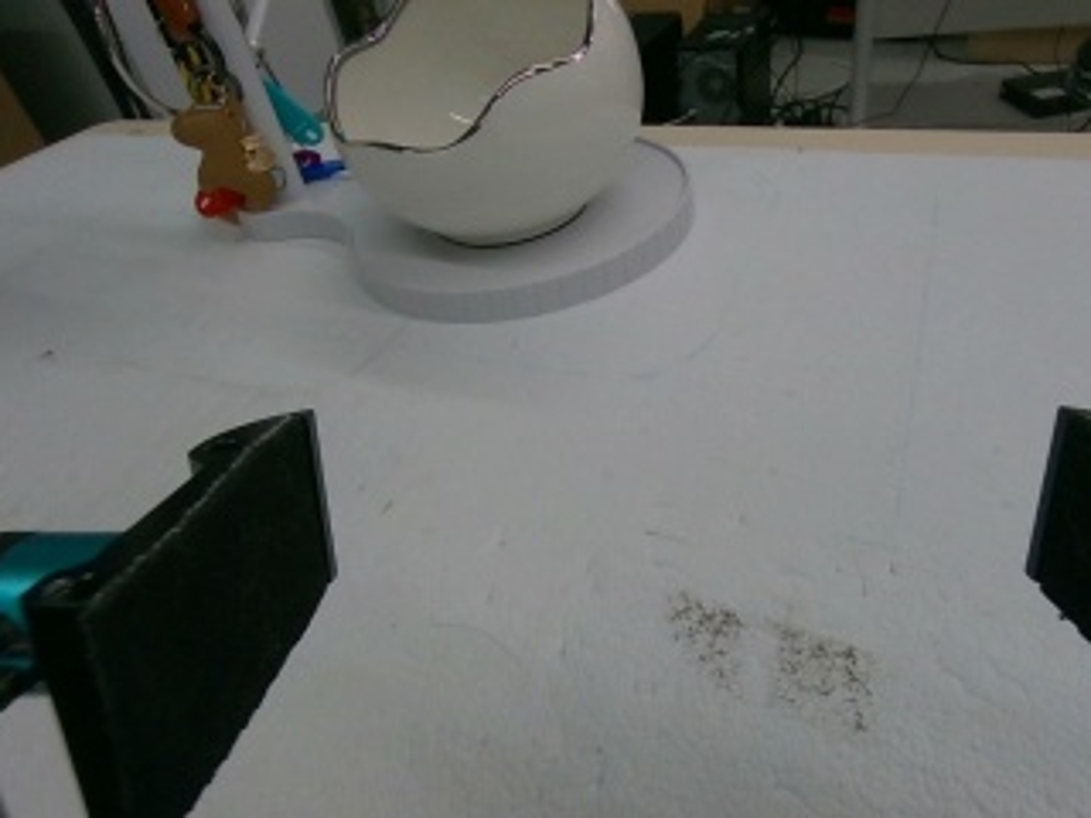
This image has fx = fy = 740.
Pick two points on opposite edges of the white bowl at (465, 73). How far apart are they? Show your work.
Actual size ≈ 12.8 cm
Opposite edges: (332, 122), (639, 122)
Size in pixels = 639 - 332 = 307 px
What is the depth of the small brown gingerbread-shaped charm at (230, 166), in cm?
37.4
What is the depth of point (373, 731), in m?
0.178
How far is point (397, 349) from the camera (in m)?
0.302
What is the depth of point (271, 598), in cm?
8.1
